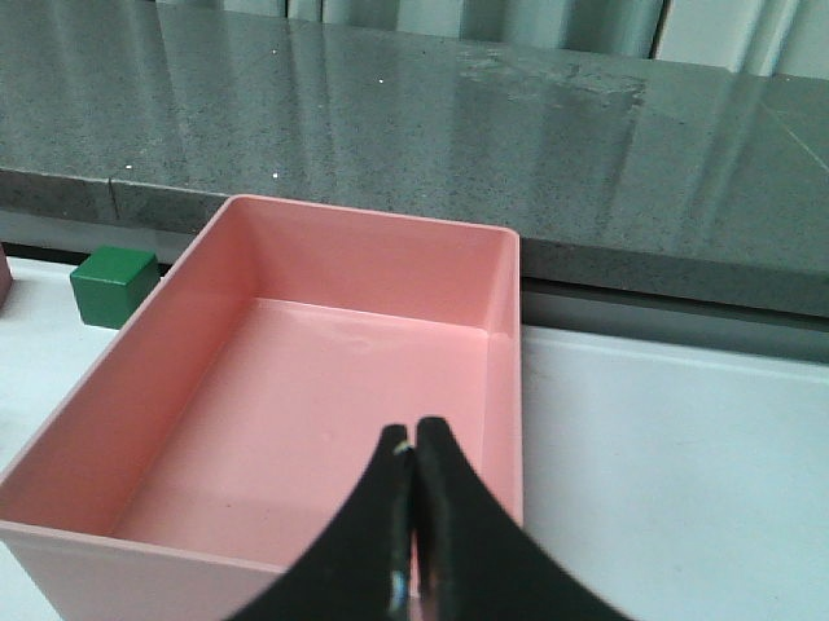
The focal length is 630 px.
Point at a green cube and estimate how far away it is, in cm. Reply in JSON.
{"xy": [113, 281], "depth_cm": 50.1}
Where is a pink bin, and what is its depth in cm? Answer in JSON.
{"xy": [308, 326], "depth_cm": 53.8}
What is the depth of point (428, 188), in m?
0.58
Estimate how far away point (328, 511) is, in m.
0.39
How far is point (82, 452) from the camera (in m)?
0.34
